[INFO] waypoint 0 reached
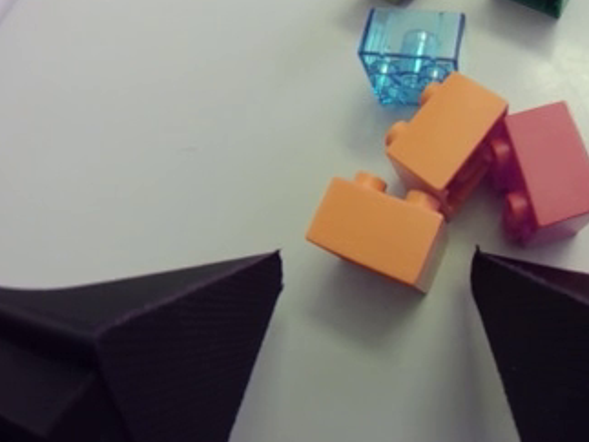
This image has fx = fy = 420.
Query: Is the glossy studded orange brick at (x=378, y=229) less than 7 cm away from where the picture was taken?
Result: No
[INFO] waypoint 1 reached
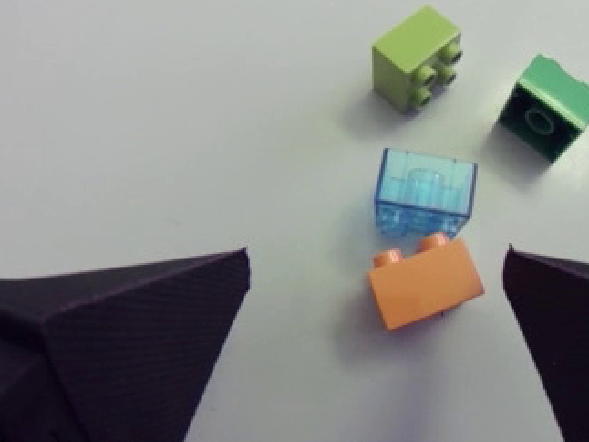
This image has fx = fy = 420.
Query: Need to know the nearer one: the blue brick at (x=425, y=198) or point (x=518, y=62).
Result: The nearer one is the blue brick at (x=425, y=198).
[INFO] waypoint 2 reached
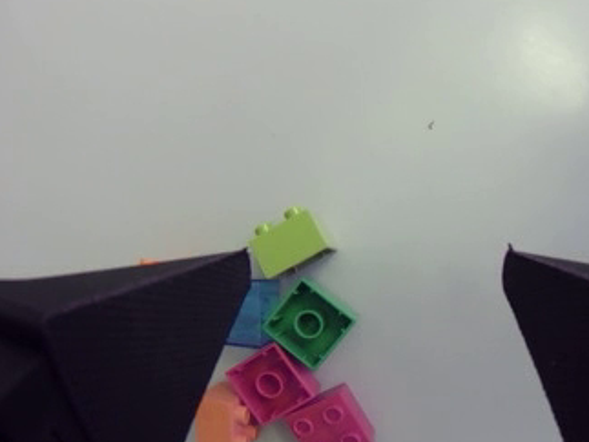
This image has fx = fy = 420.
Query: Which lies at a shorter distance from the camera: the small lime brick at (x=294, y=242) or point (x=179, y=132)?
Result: The small lime brick at (x=294, y=242) is in front.
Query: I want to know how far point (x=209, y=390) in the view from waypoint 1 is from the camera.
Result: 15.4 cm, roughly.
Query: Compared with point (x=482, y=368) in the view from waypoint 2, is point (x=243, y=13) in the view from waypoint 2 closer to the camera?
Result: No
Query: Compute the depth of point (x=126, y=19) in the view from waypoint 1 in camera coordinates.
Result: About 21.3 cm from the camera.
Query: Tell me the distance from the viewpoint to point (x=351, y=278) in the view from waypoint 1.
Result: Somewhere near 15.4 cm.
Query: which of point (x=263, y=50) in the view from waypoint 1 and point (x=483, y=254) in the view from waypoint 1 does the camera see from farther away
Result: point (x=263, y=50) in the view from waypoint 1
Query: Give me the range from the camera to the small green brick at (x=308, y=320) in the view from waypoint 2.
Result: It's about 19.2 cm away.
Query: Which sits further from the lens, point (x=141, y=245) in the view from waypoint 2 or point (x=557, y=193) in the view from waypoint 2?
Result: Farther: point (x=141, y=245) in the view from waypoint 2
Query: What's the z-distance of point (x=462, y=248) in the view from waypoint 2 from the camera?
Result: It's roughly 19.2 cm from the lens.
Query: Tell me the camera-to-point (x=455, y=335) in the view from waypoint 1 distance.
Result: Close to 14.1 cm.
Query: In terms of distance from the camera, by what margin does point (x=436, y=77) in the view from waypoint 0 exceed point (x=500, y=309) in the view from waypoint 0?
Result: Point (x=436, y=77) in the view from waypoint 0 is farther by 2.4 cm.
